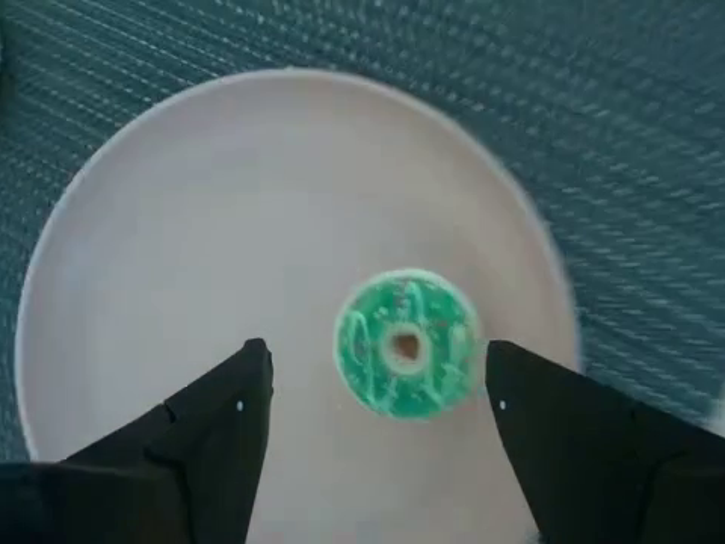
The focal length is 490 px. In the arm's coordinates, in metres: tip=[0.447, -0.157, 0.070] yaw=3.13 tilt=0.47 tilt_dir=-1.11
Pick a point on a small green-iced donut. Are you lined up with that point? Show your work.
Small green-iced donut: at (407, 343)
Where the gripper would land: (401, 341)
Gap right in the image ≈ 0.002 m
Gap up in the image ≈ -0.001 m
Image right, in the arm's axes = (cos(yaw), sin(yaw)) = (cos(3.13), sin(3.13)) = (-1.000, 0.012)
Image up, in the arm's axes = (-sin(yaw), cos(yaw)) = (-0.012, -1.000)
Move = gap right × image right + gap up × image up = 0.002 × (-1.000, 0.012) + (-0.001) × (-0.012, -1.000) = (-0.002, 0.001) m
New position = tip + move = (0.447, -0.157) + (-0.002, 0.001) = (0.445, -0.156) m
Distance to move = √((-0.002)² + 0.001²) = 0.002 m
Lined up (within 0.02 m)? 0.002 < 0.02, so yes
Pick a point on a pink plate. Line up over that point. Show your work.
Pink plate: at (228, 227)
Where the gripper would land: (401, 341)
Gap right in the image ≈ -0.067 m
Gap up in the image ≈ 0.042 m
Image right, in the arm's axes = (cos(yaw), sin(yaw)) = (cos(3.13), sin(3.13)) = (-1.000, 0.012)
Image up, in the arm's axes = (-sin(yaw), cos(yaw)) = (-0.012, -1.000)
Move = gap right × image right + gap up × image up = -0.067 × (-1.000, 0.012) + 0.042 × (-0.012, -1.000) = (0.066, -0.043) m
New position = tip + move = (0.447, -0.157) + (0.066, -0.043) = (0.513, -0.200) m
Distance to move = √(0.066² + (-0.043)²) = 0.079 m
Lined up before the move (within 0.02 m)? 0.079 ≥ 0.02, so no
